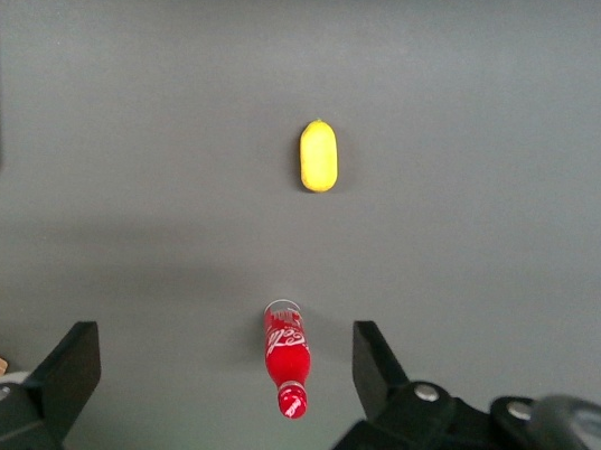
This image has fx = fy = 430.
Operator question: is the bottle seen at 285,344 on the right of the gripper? yep
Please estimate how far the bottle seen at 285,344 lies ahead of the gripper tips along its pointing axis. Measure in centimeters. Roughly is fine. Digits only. 32
